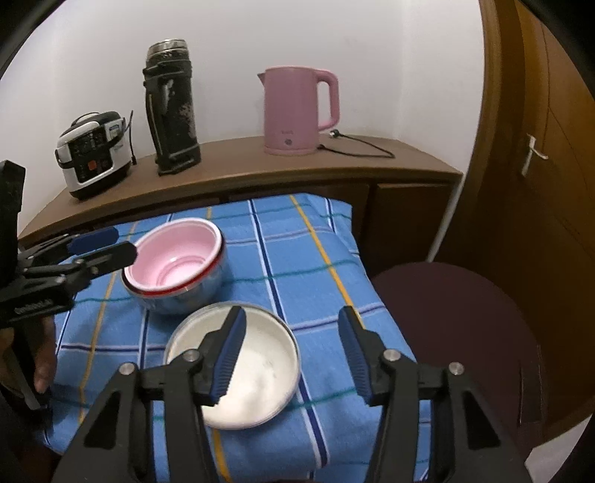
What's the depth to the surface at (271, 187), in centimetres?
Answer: 45.4 cm.
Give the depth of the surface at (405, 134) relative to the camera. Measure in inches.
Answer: 30.2 in.
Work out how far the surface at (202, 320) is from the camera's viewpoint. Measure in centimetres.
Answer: 18.0 cm.
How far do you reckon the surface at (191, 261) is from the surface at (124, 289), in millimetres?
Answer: 114 mm.
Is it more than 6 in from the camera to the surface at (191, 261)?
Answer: Yes.
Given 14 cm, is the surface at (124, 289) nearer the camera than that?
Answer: No.
